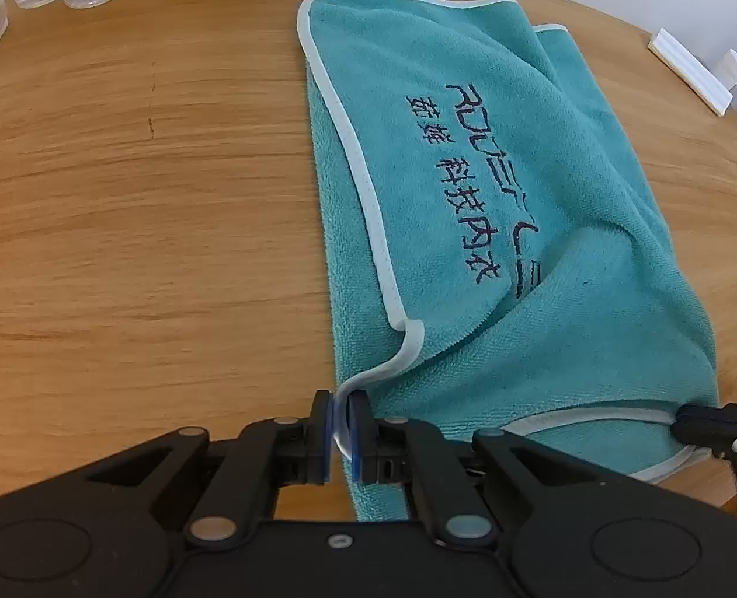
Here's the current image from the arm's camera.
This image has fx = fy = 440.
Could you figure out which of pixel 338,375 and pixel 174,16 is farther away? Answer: Pixel 174,16
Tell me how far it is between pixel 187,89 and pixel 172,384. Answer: 0.169m
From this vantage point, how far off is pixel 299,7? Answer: 0.260m
